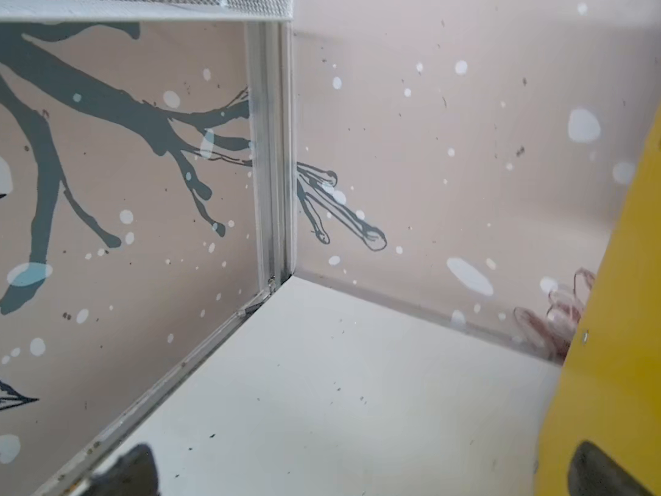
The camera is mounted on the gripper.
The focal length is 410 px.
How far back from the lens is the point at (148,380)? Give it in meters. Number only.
0.472
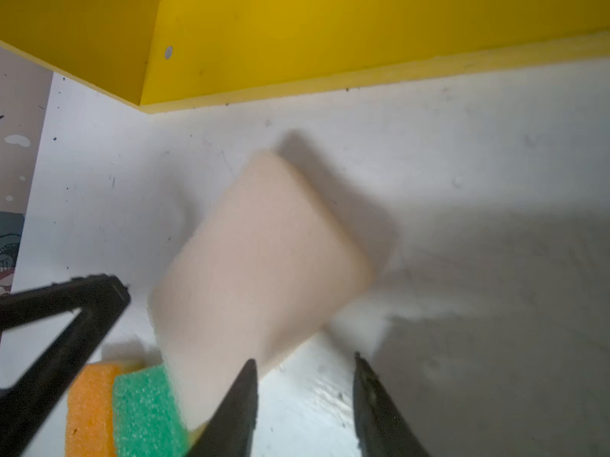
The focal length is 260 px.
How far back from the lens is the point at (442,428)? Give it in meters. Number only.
0.091
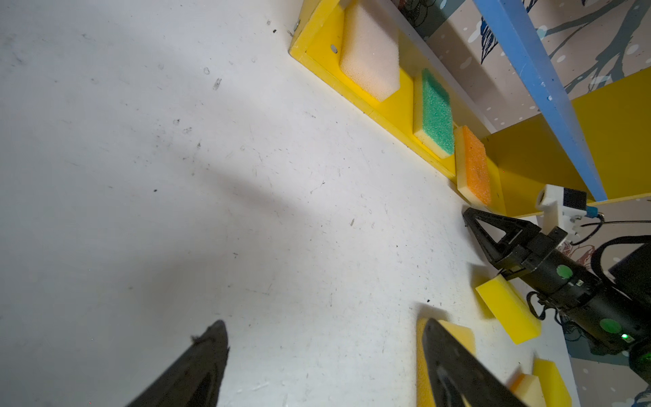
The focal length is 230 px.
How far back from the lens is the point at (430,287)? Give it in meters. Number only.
0.273
